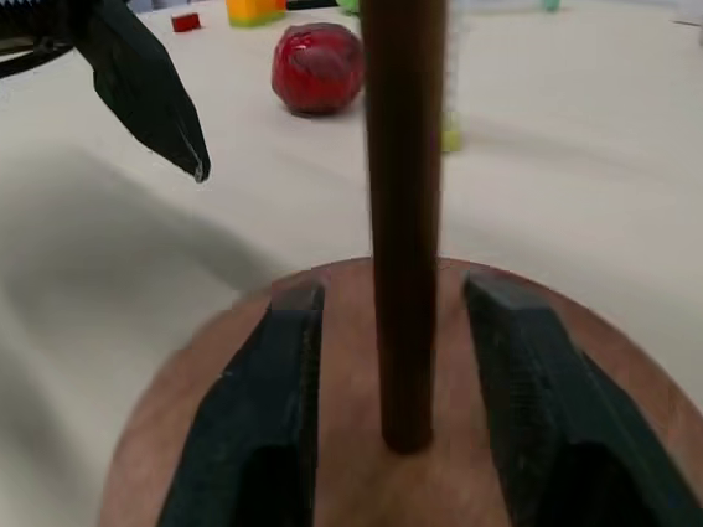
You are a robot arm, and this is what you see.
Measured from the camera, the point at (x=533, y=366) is 66 millimetres away.
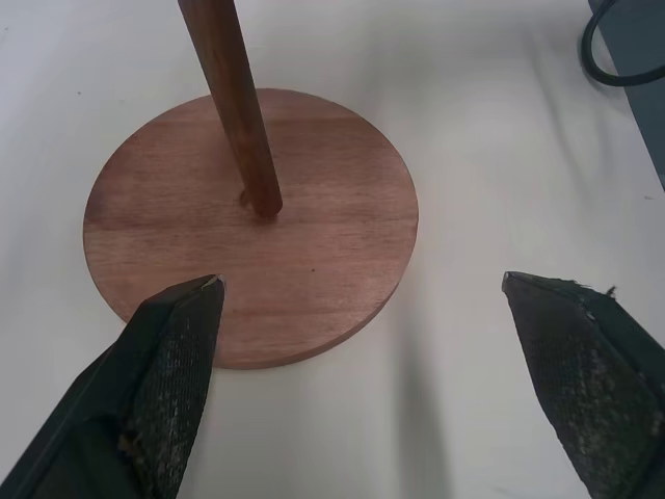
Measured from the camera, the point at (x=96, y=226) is 169 millimetres away.
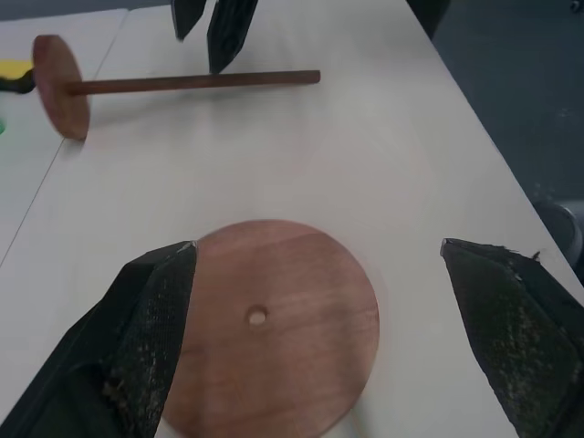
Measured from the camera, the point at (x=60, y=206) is 297 millimetres away.
